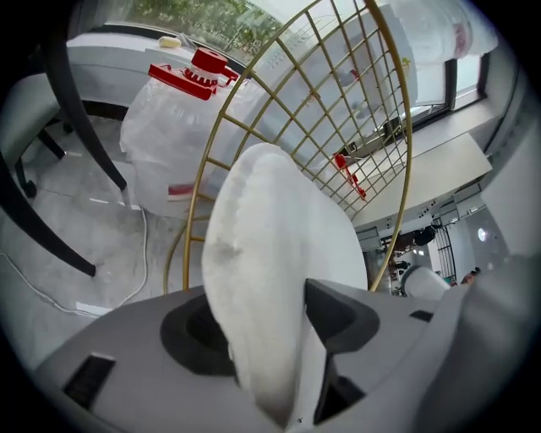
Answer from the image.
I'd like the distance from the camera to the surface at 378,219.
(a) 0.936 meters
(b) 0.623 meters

a

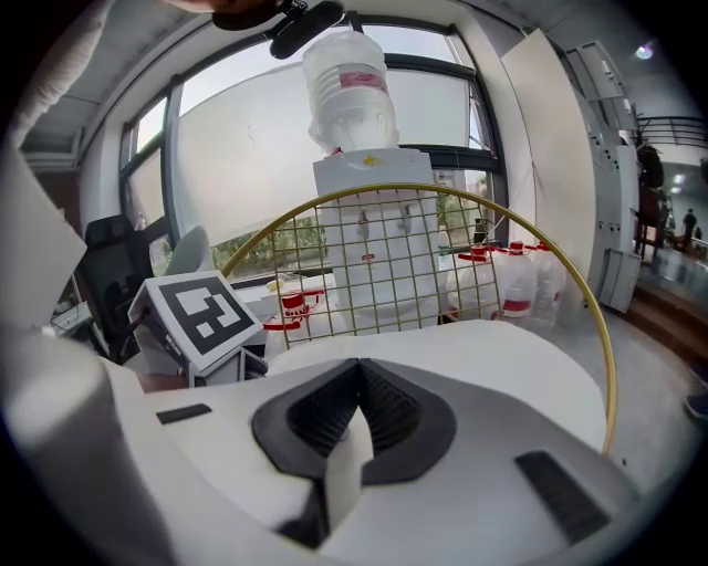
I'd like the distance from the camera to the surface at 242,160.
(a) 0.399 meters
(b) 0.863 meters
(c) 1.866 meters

b

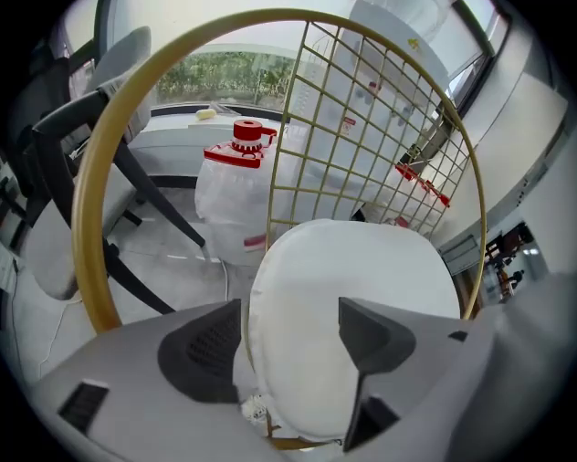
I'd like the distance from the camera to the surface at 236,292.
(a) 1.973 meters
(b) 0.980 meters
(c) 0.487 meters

c

